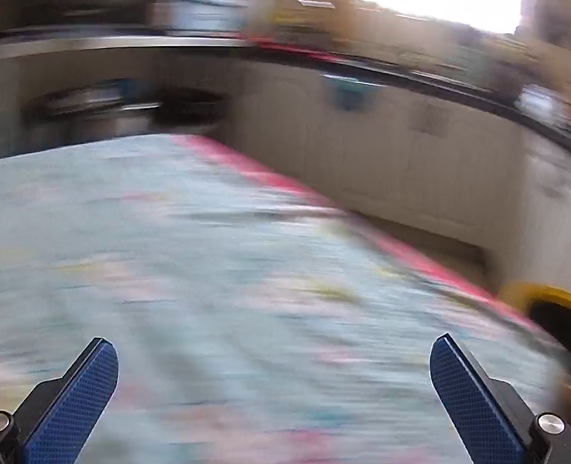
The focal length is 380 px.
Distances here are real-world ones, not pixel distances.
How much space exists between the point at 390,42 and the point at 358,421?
81.06 inches

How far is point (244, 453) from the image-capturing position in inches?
8.17

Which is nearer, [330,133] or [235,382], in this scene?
[235,382]

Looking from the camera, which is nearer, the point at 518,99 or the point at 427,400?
the point at 427,400

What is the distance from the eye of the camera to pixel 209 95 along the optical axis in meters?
1.612

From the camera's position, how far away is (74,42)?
2.317 feet

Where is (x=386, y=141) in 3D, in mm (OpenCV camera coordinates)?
(430, -381, 1558)

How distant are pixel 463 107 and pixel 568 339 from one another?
1130mm

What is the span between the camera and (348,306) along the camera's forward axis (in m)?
0.362

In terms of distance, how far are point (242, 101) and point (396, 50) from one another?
90.4 cm

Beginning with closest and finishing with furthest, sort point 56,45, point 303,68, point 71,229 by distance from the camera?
point 71,229, point 56,45, point 303,68

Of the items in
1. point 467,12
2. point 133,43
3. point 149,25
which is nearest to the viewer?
point 149,25

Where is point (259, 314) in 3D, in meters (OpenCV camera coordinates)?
(-0.023, 0.072, 0.331)

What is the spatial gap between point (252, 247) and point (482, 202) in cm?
142.8

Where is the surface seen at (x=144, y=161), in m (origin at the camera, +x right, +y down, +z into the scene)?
(-0.237, -0.120, 0.612)

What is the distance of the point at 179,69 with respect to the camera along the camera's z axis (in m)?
1.711

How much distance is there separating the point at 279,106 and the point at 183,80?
512 millimetres

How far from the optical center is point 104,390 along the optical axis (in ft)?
0.316

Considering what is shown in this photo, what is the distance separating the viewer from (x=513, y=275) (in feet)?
4.004

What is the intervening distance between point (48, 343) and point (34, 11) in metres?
0.726

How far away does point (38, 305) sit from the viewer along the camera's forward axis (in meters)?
0.278

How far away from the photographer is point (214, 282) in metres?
0.358

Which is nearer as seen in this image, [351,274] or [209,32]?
[351,274]
